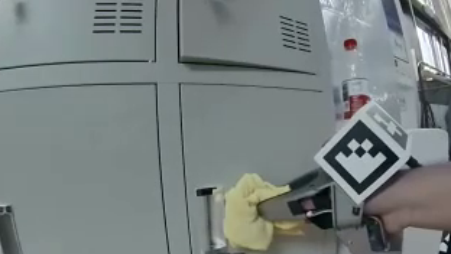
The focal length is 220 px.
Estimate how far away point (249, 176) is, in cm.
31.2
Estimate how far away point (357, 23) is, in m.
0.545
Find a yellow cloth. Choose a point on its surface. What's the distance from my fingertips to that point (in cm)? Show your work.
Where the fingertips would meet: pixel (239, 247), depth ≈ 11.0 cm
Yellow cloth: pixel (247, 231), depth ≈ 29.1 cm
Forward = object depth - fingertip depth = 29.1 - 11.0 = 18.1 cm
Right of the fingertips ≈ 2.4 cm
Down from the fingertips ≈ 6.4 cm
Straight-line distance = √(forward² + right² + down²) = √(18.1² + 2.4² + 6.4²) = 19.3 cm
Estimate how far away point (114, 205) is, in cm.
26.2
